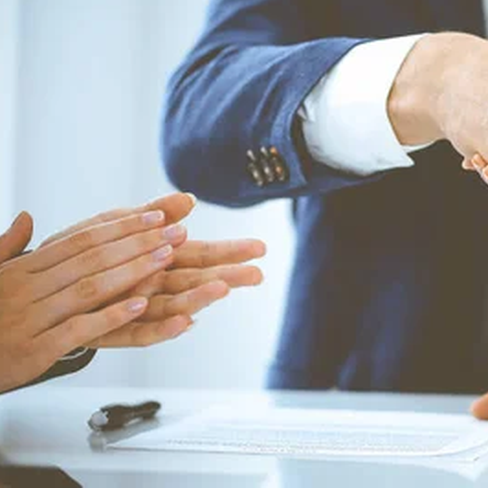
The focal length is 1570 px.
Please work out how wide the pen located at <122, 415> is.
I'd put it at 0.6 inches.
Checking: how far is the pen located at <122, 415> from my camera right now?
Roughly 42.9 inches.
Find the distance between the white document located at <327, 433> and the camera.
41.2 inches.
